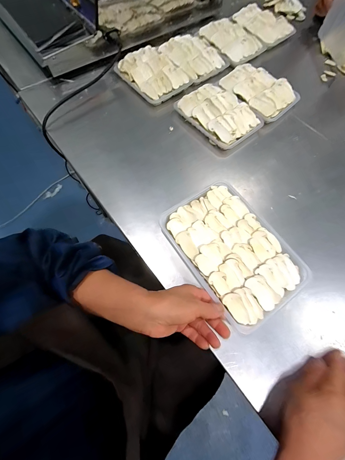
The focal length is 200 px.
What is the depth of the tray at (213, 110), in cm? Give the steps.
Opposite edges: (193, 91), (245, 139)
Real size ≈ 16.6 cm
Size in pixels = √((245 − 193)² + (139 − 91)²) = 71 px
Distance = focal length × real size ÷ size in pixels = 200 × 16.6 ÷ 71 = 46.8 cm
